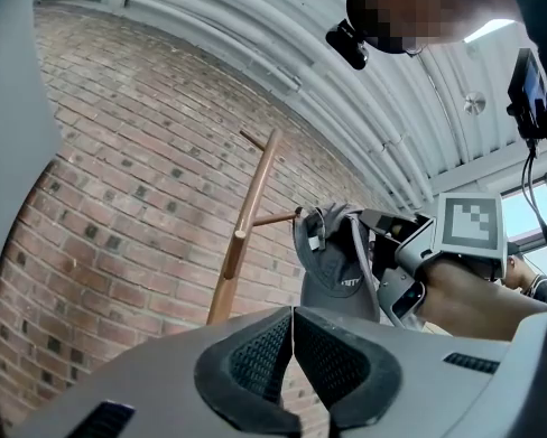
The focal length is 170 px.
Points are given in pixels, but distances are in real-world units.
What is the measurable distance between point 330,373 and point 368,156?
1663 mm

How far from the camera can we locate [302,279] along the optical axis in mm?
706

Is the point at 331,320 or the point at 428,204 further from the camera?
the point at 428,204

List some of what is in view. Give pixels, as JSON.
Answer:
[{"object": "cap", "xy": [331, 266]}]

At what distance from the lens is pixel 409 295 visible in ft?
0.410

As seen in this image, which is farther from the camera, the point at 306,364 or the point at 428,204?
the point at 428,204

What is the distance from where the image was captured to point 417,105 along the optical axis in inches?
42.87

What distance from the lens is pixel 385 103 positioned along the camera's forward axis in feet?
3.900

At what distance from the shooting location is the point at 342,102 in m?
0.985

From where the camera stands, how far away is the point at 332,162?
121.2 centimetres

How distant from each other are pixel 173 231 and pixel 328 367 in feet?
1.794

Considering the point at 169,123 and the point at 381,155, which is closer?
the point at 169,123

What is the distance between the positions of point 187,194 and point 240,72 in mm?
1007

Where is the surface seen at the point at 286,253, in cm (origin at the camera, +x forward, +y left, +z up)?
(70.5, -5.4, -14.8)

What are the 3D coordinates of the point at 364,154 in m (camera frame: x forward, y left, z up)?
(1.323, -0.799, 0.589)

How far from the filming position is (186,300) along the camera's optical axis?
449 millimetres

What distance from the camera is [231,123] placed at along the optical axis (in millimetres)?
761

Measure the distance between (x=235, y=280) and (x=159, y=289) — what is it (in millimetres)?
325
